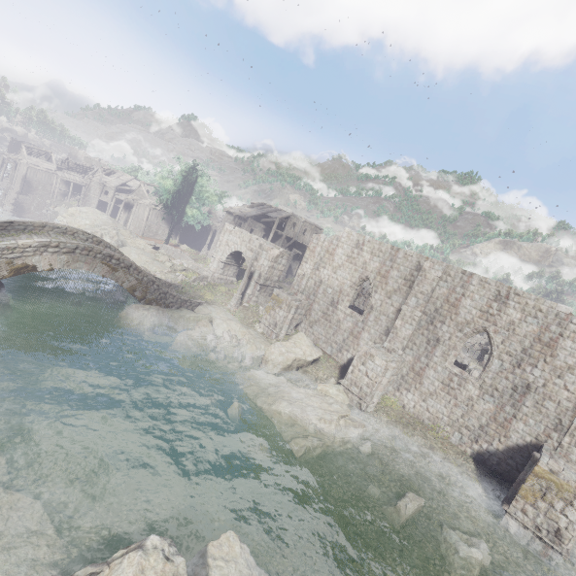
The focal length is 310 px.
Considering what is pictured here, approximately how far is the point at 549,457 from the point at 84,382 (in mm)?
21627

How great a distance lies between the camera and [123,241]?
3850 centimetres

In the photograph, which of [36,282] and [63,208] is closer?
[36,282]

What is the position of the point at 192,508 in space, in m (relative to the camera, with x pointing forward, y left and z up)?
(10.62, 3.29, -7.62)

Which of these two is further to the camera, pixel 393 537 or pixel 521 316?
pixel 521 316

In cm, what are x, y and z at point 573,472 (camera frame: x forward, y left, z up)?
(1399, -1274, -825)

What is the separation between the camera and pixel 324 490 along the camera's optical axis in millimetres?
13366

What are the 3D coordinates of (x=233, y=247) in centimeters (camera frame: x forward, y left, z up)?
(3196, 562, 418)

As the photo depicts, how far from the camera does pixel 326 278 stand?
25932 mm

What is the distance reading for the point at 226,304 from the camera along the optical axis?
28923 mm

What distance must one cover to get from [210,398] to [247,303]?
1347cm

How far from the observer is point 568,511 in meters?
13.0

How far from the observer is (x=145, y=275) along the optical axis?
2203 cm

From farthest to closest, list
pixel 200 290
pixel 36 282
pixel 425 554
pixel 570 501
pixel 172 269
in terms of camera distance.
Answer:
pixel 172 269, pixel 200 290, pixel 36 282, pixel 570 501, pixel 425 554

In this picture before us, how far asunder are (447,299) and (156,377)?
1829 cm

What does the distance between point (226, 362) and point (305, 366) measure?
5590mm

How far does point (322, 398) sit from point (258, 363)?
5.28 metres

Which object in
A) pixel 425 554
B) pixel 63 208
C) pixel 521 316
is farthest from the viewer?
pixel 63 208

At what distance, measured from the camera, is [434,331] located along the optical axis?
20306 millimetres

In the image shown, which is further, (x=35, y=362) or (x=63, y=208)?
(x=63, y=208)

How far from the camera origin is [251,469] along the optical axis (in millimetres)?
13218

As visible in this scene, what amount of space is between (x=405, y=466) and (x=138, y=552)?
46.9 ft

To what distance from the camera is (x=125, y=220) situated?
5431 cm
